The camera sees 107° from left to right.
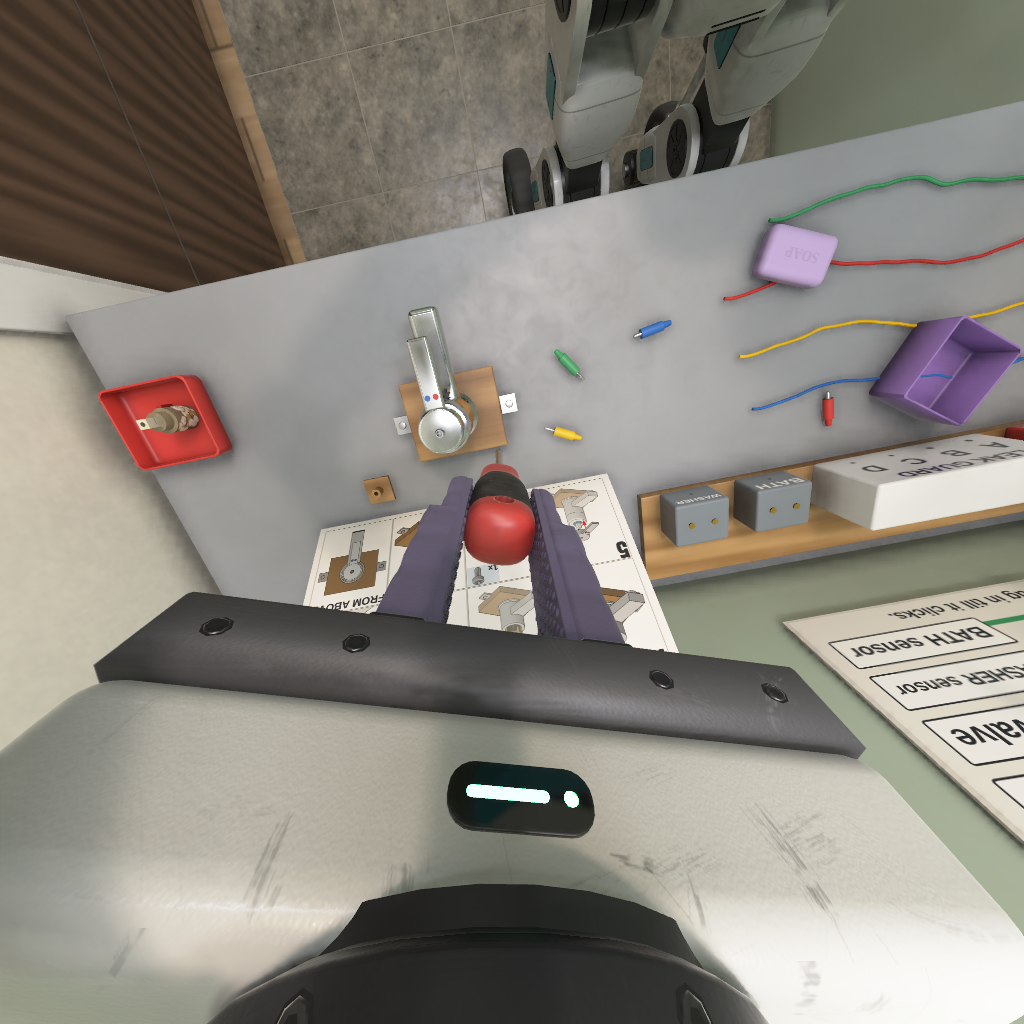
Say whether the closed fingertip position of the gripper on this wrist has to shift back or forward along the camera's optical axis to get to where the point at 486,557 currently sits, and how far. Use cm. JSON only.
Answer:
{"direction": "back", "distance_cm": 4.4}

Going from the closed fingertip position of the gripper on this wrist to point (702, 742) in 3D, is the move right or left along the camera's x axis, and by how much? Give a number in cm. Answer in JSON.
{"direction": "right", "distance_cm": 3.9}

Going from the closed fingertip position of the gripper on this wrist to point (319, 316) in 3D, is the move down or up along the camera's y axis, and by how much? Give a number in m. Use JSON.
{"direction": "up", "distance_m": 0.230}

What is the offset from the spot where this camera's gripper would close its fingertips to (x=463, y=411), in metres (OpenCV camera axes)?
(-0.043, -0.099, 0.178)

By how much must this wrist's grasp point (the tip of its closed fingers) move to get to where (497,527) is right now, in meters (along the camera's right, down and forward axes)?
(0.001, 0.012, -0.049)

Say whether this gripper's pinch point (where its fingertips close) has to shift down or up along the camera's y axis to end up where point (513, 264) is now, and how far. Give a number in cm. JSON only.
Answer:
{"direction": "up", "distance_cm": 28.4}

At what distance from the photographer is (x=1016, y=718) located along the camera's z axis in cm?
33.3

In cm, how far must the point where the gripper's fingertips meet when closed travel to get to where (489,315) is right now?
34.3

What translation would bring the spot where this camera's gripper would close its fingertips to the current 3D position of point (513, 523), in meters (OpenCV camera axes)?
(0.008, 0.010, -0.049)

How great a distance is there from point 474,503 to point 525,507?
0.023m

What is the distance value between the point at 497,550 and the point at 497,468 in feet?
0.284

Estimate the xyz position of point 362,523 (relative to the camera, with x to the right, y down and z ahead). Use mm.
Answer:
(-216, 17, 541)

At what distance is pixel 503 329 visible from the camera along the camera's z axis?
46.3 centimetres

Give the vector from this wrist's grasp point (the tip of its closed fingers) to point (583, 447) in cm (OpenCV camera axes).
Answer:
(10.6, -8.5, 31.3)

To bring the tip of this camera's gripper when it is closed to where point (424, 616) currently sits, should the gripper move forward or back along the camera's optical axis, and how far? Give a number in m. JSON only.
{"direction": "back", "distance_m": 0.115}

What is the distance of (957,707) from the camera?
351 mm

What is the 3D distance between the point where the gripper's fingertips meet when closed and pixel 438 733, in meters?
0.158

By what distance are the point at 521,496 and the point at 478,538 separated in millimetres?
33

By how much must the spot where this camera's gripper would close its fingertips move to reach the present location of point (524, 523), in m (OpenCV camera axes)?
(0.012, 0.010, -0.046)

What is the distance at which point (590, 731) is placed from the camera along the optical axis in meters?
0.060
